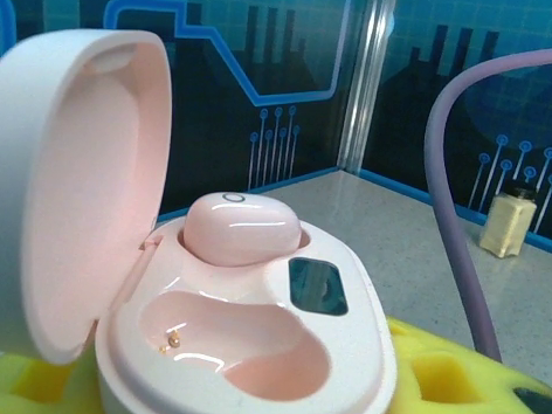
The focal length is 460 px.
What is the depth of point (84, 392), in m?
0.061
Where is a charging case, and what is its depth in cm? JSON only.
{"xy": [266, 356], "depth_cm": 6.4}
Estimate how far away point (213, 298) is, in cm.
6.9
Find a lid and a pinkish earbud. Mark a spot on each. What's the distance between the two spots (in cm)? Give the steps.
Lid: at (68, 262), depth ~ 6.8 cm
Pinkish earbud: at (232, 228), depth ~ 8.2 cm
Gap across the image ~ 2.4 cm
Depth gap = 8.2 - 6.8 = 1.4 cm
Distance = sqrt(gap across the image**2 + depth gap**2) = sqrt(2.4**2 + 1.4**2) = 2.8 cm
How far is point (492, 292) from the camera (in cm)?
55.4
